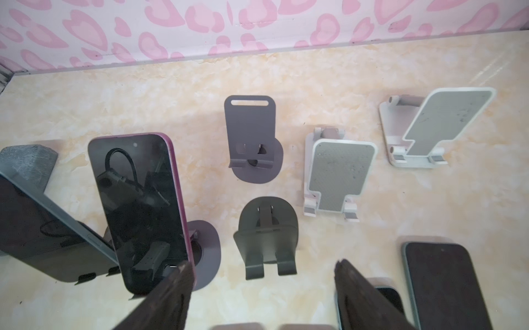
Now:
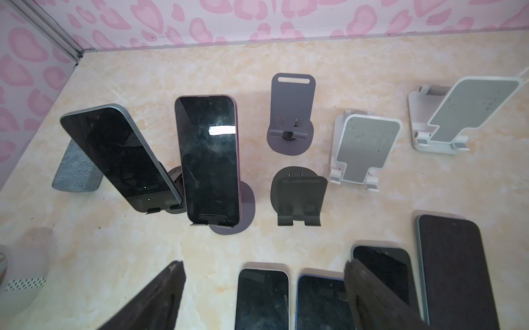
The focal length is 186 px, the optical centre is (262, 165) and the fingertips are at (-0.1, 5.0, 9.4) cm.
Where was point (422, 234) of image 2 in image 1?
[410, 266]
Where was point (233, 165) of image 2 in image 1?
[176, 219]
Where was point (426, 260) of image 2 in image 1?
[418, 298]
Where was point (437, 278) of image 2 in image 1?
[432, 319]
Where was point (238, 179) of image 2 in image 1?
[185, 234]
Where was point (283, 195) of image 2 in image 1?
[251, 241]
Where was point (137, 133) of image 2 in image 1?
[36, 197]
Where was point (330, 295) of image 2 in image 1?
out of view
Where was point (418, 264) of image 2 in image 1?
[410, 303]
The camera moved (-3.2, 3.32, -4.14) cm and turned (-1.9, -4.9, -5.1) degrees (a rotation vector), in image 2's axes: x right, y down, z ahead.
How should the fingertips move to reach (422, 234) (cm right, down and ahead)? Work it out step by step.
In image 1: (410, 266)
Lens distortion: small
Without the rotation = (410, 266) rotated by (1.9, 4.9, 5.1) degrees = (424, 279)
Disparity in y = 279 − 234 = 45 px
Pixels from centre = 279 − 165 = 114 px
Depth = (focal length × move down − pixels from centre × move ahead) / disparity = (186 × 3.32 − 114 × (-4.14)) / 45 = (617.52 − (-471.96)) / 45 = 1089.48 / 45 = 24.2 cm
Right of the camera ≈ 20.9 cm
Down from the camera ≈ 8.5 cm
Offset = (right, down, depth) − fingertips = (20.9, 8.5, 24.2) − (-0.1, 5.0, 9.4) = (21.0, 3.5, 14.8) cm
Between the fingers? no
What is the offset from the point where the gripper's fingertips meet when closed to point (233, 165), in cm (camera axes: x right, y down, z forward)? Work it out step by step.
In image 1: (176, 219)
Lens distortion: small
Without the rotation = (176, 219) rotated by (1.9, 4.9, 5.1) degrees = (191, 204)
Disparity in x = 191 − 233 = -42 px
Pixels from centre = 191 − 262 = -71 px
Depth = (focal length × move right − pixels from centre × move ahead) / disparity = (186 × (-3.2) − (-71) × (-4.14)) / (-42) = (-595.2 − 293.94) / (-42) = -889.14 / (-42) = 21.2 cm
Right of the camera = (x − centre x) × depth / focal length = (233 − 262) × 21.2 / 186 = -3.3 cm
Down from the camera = (y − centre y) × depth / focal length = (165 − 165) × 21.2 / 186 = 0.0 cm
Offset = (right, down, depth) − fingertips = (-3.3, 0.0, 21.2) − (-0.1, 5.0, 9.4) = (-3.2, -5.0, 11.8) cm
Between the fingers? no
